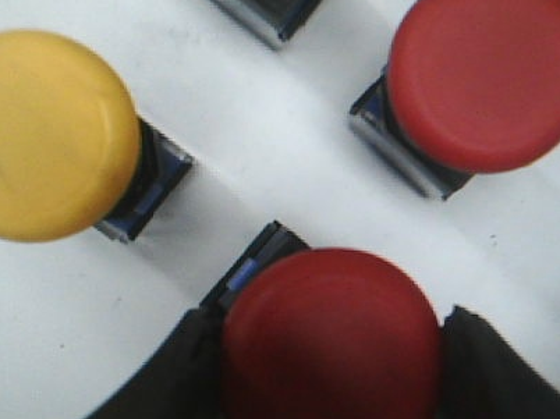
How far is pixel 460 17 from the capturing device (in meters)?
0.124

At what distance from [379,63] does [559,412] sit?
135mm

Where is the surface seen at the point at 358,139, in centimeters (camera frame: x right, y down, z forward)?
(2.3, -2.1, 20.1)

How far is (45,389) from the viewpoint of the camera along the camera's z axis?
0.200m

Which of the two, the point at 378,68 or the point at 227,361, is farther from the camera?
the point at 378,68

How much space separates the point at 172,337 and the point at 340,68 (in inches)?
4.52

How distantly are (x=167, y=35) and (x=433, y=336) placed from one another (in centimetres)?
12.6

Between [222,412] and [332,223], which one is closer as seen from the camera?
[222,412]

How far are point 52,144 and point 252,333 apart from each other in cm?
5.0

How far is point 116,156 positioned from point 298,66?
88 mm

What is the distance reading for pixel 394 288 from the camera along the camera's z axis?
114 mm

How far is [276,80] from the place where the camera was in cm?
20.0

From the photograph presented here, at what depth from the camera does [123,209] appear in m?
0.169

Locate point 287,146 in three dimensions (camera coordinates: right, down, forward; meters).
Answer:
(0.002, -0.018, 0.201)

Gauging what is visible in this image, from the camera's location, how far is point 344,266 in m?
0.115

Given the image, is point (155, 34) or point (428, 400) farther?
point (155, 34)

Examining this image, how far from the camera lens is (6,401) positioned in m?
0.200

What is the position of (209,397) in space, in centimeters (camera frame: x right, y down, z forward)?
(-1.1, 3.0, 11.1)

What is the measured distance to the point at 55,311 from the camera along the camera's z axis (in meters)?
0.200

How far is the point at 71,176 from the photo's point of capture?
0.414 feet
